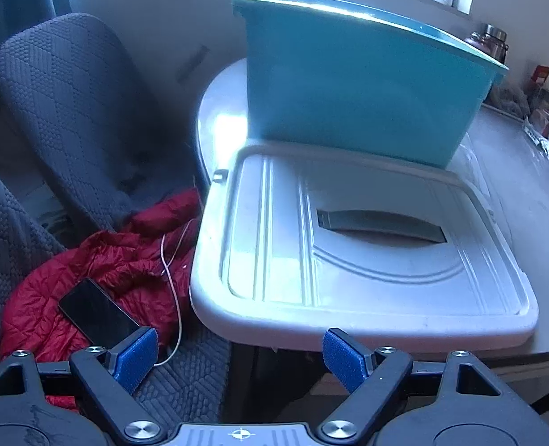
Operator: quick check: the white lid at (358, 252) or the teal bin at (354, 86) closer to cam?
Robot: the white lid
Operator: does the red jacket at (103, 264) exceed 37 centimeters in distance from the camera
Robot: yep
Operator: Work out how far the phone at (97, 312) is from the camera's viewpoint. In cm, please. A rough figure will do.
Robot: 48 centimeters
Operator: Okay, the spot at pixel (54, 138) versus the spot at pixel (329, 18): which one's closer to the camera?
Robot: the spot at pixel (329, 18)
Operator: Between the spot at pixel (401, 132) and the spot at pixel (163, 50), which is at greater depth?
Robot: the spot at pixel (163, 50)
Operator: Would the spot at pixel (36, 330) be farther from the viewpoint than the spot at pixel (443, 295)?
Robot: yep
